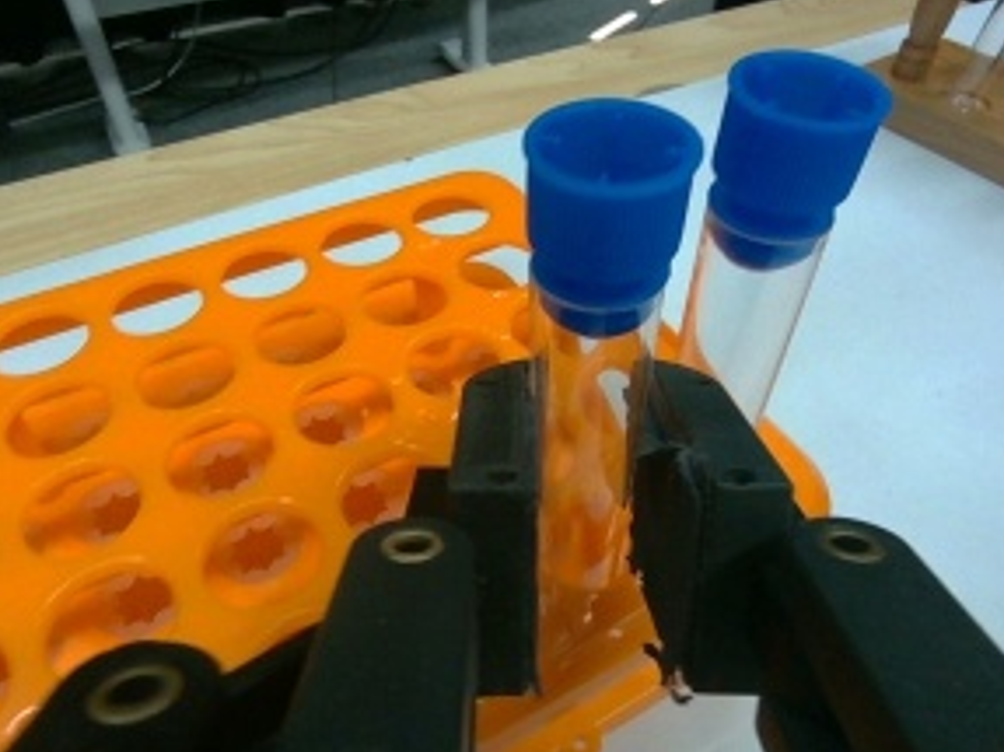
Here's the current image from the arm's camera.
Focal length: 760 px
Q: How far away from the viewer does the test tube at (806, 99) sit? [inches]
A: 3.1 inches
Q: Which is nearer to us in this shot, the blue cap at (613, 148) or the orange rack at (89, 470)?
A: the blue cap
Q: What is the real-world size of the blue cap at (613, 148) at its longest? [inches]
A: 0.8 inches
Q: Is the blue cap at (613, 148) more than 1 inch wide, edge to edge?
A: no
